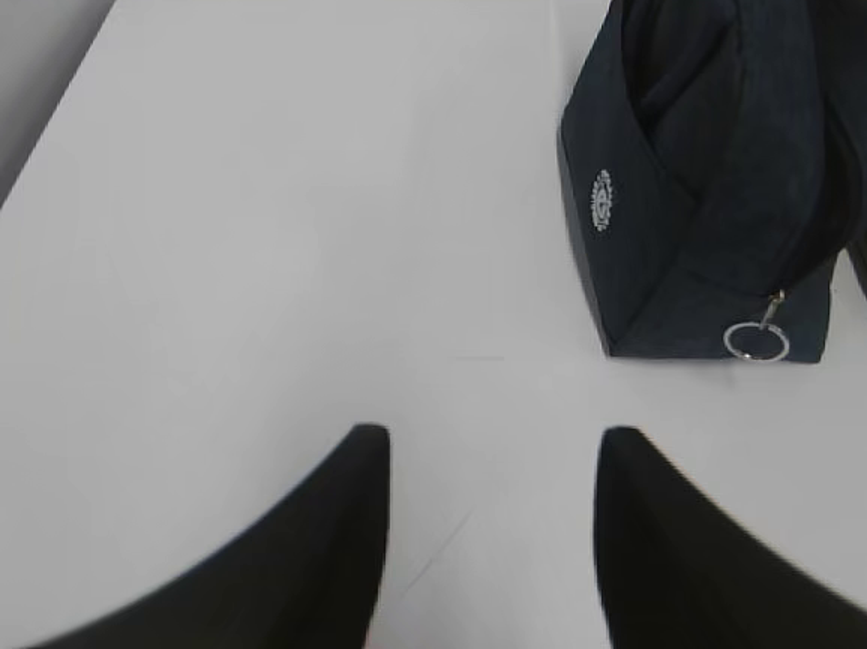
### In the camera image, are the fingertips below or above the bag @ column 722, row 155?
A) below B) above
A) below

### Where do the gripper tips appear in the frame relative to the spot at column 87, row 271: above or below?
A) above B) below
B) below

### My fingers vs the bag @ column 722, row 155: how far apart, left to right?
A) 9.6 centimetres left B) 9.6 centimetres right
B) 9.6 centimetres right

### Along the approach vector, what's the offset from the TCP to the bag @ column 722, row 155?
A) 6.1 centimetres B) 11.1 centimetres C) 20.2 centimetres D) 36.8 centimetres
C) 20.2 centimetres

